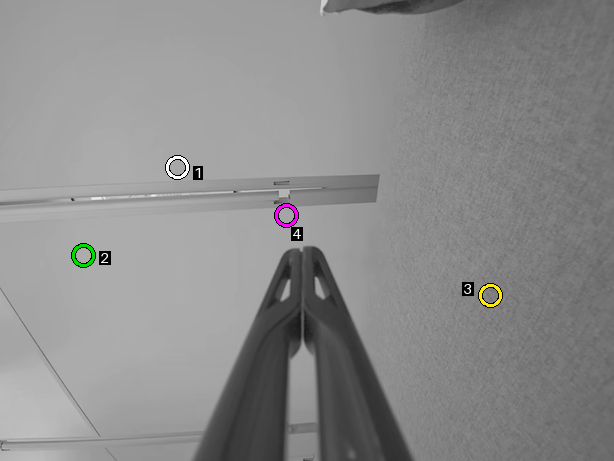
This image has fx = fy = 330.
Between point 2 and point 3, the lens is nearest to point 3.
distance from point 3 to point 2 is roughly 92.7 centimeters
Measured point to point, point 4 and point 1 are 27.2 centimeters apart.
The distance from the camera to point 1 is 71.7 centimeters.
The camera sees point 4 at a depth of 79.9 centimeters.
